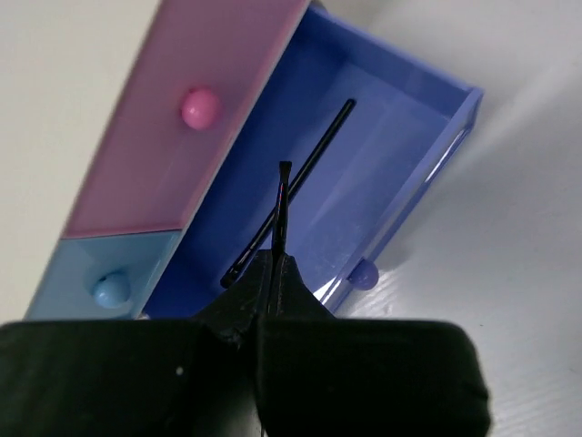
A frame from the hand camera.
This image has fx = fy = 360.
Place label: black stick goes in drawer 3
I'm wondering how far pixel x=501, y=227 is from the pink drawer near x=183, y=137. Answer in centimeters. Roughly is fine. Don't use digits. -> nineteen centimetres
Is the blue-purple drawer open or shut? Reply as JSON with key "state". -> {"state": "open"}
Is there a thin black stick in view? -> Yes, there is.
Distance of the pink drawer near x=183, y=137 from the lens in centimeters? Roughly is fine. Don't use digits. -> seventeen centimetres
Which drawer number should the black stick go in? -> The black stick should go in drawer 3.
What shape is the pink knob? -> Round, like a ball.
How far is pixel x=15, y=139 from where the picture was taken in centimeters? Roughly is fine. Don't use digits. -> sixteen centimetres
